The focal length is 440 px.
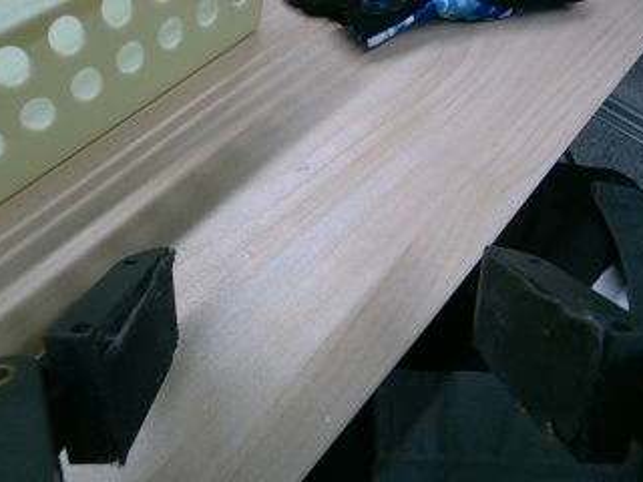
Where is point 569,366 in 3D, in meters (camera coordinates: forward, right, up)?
(0.071, 0.039, -0.020)

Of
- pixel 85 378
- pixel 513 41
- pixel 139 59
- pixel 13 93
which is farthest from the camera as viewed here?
pixel 513 41

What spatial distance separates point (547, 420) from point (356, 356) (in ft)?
0.156

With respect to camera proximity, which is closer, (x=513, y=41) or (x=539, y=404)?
(x=539, y=404)

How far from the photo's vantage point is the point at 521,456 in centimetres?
18.0

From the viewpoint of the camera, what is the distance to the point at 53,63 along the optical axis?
101 mm

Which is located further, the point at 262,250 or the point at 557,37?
the point at 557,37

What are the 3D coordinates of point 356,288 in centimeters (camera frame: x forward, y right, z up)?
(12.3, 0.9, -1.3)

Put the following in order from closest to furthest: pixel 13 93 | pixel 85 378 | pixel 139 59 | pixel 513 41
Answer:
pixel 85 378 < pixel 13 93 < pixel 139 59 < pixel 513 41

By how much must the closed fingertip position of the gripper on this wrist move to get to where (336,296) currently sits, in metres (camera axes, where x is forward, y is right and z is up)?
(0.007, 0.002, -0.008)

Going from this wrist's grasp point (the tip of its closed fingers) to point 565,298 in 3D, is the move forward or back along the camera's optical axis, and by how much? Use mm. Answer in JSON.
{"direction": "back", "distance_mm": 39}

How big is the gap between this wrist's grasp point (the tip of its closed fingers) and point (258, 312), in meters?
0.022

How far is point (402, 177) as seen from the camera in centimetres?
14.2

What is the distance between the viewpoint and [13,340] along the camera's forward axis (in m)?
0.102

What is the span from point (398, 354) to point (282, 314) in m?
0.032

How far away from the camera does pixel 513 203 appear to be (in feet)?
0.471

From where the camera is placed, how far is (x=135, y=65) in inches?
4.86

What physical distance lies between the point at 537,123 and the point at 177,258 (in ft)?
0.438

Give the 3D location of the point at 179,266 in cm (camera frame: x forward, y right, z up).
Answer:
(11.8, -3.9, -0.7)

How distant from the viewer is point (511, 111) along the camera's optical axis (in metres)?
0.163

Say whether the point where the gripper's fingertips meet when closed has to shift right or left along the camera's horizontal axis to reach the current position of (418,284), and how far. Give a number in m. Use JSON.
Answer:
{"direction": "right", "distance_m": 0.026}

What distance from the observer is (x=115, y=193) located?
12.4 centimetres

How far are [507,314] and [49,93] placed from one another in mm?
119

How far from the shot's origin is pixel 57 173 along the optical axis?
0.124 metres

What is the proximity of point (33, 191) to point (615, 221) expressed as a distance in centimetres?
27.5

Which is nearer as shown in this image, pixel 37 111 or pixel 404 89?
pixel 37 111
